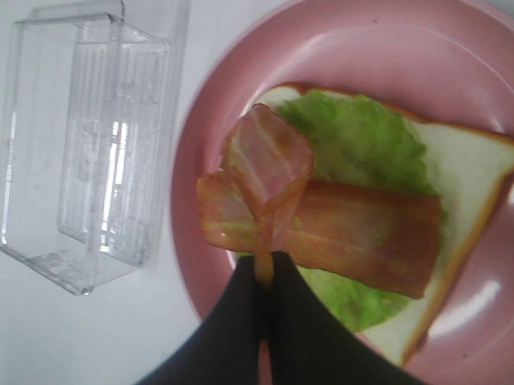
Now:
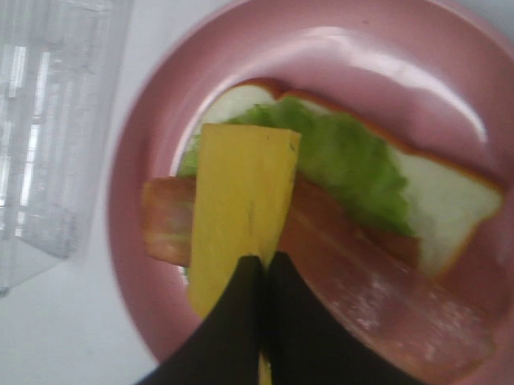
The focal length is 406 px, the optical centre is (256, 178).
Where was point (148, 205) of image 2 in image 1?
[202, 199]
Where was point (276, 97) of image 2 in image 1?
[302, 93]
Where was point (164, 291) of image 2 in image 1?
[222, 283]
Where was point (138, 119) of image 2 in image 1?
[192, 130]
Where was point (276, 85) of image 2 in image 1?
[304, 84]
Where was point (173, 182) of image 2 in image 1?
[221, 176]
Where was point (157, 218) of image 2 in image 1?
[210, 209]
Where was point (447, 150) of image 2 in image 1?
[466, 119]
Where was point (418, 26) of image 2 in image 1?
[420, 11]
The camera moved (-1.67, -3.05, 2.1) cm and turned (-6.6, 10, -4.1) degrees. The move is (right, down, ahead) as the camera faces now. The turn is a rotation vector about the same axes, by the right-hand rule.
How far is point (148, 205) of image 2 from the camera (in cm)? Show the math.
In image 1: (202, 199)
Lens distortion: small
Corrected for the turn = (202, 199) rotated by (6.6, -10, 4.1) degrees = (128, 145)
Shift in y = 145 - 205 = -60 px
Pixels from centre = 145 - 178 = -33 px
Depth = (focal length * move down - pixels from centre * move ahead) / shift = (406 * (-3.05) - (-33) * 2.1) / (-60) = (-1238.3 - (-69.3)) / (-60) = -1169 / (-60) = 19.5 cm
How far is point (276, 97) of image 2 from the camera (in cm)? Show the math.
In image 1: (302, 93)
Lens distortion: small
Corrected for the turn = (302, 93) rotated by (6.6, -10, 4.1) degrees = (239, 44)
Shift in y = 44 - 97 = -53 px
Pixels from centre = 44 - 178 = -134 px
Depth = (focal length * move down - pixels from centre * move ahead) / shift = (406 * (-3.05) - (-134) * 2.1) / (-53) = (-1238.3 - (-281.4)) / (-53) = -956.9 / (-53) = 18.1 cm
